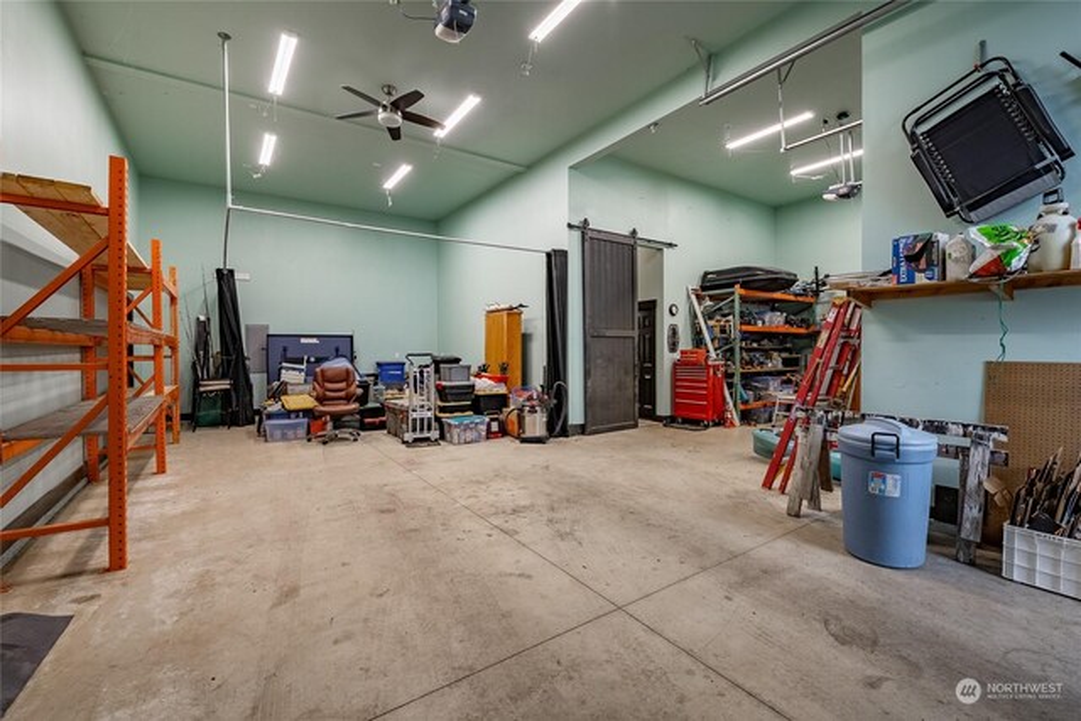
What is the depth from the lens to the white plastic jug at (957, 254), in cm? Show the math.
Edge pixels: (960, 233), (959, 280)
Physical span across the line of sight ~ 27.3 cm
Span in the image = sqrt((960 - 959)**2 + (280 - 233)**2) = 47 px
Focal length ~ 430 px
Depth = focal length * physical span / span in the image = 430 * 27.3 / 47 = 249.8 cm
